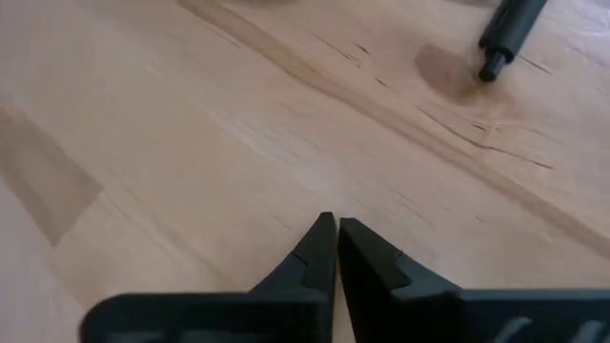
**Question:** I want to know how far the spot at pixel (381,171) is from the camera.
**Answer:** 0.096 m.

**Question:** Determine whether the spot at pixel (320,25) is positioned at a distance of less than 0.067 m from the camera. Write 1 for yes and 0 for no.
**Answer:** 0

